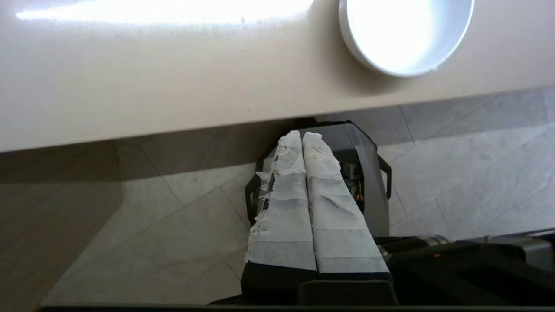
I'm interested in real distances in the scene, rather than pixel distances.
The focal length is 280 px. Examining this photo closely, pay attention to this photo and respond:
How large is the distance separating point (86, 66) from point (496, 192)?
1919 mm

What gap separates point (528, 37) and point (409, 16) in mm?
170

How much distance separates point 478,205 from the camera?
1.555m

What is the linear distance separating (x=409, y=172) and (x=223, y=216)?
92.5cm

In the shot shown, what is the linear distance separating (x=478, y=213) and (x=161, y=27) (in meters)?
1.861

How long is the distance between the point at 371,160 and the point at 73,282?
1390 mm

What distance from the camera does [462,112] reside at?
4.377 ft

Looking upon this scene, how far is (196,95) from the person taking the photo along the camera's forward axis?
269 mm

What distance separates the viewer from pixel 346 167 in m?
1.088

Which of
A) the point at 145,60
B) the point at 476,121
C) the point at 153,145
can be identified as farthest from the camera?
the point at 476,121

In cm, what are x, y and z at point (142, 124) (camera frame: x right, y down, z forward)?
(-13.0, -3.3, 26.6)

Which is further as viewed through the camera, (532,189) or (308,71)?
(532,189)

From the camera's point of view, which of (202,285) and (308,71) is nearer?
(308,71)

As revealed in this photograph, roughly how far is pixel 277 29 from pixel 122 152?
101.9 centimetres

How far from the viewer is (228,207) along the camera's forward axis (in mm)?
1250

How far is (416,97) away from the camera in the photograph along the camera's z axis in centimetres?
31.5

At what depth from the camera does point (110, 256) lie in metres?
1.228

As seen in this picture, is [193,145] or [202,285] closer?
[193,145]

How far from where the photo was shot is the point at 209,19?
0.831 ft

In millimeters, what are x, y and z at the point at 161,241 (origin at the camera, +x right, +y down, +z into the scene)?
(-523, 369, 1248)

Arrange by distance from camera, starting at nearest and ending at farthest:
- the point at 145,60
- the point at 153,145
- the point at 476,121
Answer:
the point at 145,60 < the point at 153,145 < the point at 476,121

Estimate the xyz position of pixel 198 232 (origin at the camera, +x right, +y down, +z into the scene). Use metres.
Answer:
(-0.361, 0.334, 1.267)

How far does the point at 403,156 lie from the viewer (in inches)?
53.23
